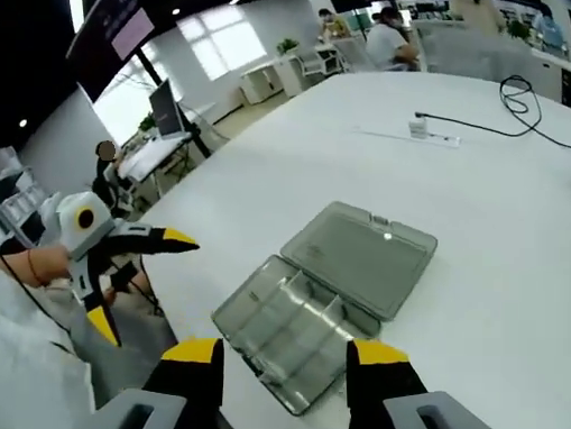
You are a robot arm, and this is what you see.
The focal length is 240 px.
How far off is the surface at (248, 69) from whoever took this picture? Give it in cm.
approximately 469.4cm
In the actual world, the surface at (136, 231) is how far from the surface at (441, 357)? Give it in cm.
approximately 38.1cm
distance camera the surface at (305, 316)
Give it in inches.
approximately 10.4in
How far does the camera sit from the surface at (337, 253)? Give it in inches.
approximately 11.1in
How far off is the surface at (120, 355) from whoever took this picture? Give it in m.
approximately 0.218m
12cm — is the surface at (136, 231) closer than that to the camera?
no
